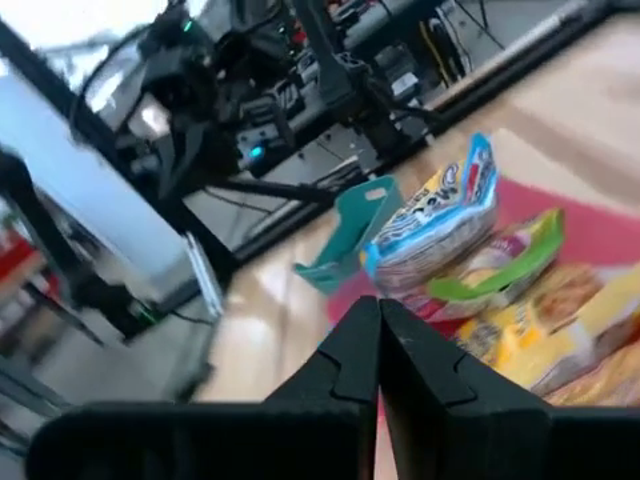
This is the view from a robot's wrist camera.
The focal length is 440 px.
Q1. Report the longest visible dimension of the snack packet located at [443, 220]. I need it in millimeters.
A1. About 113 mm.

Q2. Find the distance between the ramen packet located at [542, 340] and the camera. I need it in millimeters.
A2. About 206 mm.

